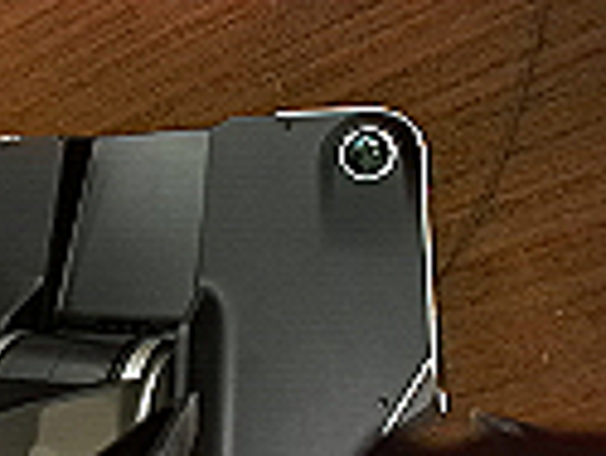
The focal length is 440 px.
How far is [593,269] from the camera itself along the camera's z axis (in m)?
0.63

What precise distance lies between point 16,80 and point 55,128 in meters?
0.24

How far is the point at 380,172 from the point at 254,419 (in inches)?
10.09

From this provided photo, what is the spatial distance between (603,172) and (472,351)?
0.31m

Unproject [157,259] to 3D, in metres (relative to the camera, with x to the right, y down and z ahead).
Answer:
(-0.156, 0.034, 0.458)

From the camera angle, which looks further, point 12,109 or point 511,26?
point 12,109

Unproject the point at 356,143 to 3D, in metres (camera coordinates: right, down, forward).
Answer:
(0.051, -0.082, 0.429)

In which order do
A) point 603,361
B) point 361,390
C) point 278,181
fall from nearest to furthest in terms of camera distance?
point 361,390 < point 278,181 < point 603,361

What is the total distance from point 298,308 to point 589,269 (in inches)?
17.97

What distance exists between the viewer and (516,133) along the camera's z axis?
65.9 cm

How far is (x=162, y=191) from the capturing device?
0.48 metres

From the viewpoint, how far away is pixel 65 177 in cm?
45.2

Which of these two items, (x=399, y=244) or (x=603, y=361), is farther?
(x=603, y=361)

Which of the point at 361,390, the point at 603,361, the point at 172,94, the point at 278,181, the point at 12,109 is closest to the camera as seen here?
the point at 361,390

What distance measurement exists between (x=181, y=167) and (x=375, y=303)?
0.25 m

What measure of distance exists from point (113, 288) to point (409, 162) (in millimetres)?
339

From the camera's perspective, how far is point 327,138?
1.447 feet

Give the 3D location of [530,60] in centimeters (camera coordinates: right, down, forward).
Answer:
(32.3, -24.0, 65.5)

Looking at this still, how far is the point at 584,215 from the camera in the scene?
639 millimetres

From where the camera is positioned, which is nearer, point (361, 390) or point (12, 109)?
point (361, 390)

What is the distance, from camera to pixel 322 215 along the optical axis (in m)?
0.43

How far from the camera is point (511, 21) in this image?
65.9 centimetres

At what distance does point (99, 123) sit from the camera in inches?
26.81
